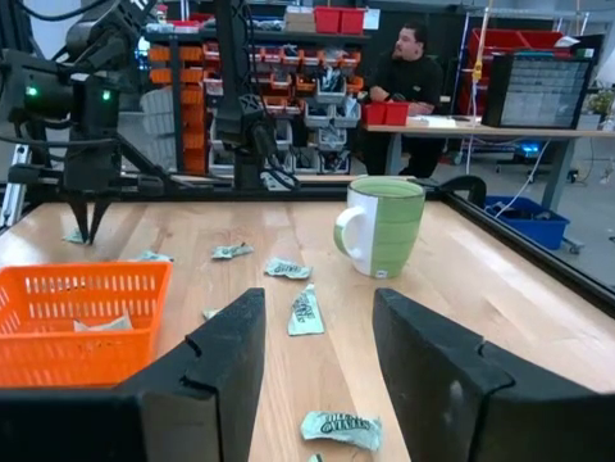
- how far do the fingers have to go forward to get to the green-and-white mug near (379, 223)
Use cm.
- About 33.4 cm
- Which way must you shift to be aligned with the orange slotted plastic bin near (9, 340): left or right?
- Left
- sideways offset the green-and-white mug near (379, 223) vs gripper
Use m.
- 0.101 m to the right
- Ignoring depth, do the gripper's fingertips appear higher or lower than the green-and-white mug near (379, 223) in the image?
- Lower
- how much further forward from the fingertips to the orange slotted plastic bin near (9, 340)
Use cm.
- About 14.0 cm
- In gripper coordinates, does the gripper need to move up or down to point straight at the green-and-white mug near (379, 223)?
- Down
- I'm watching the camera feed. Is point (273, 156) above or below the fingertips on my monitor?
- Above
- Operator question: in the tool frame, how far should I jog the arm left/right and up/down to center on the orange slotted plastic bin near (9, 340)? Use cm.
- 19.3 cm to the left, 10.9 cm down
